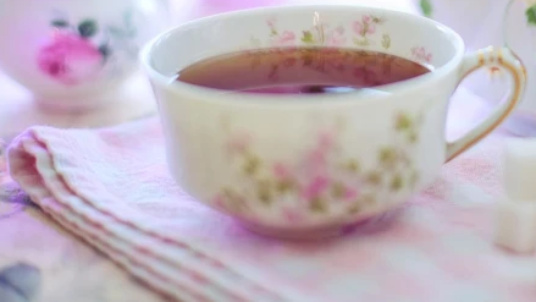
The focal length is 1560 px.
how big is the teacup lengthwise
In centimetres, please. 12.1
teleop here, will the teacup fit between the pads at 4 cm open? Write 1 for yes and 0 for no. 0
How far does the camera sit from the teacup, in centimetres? 51.4
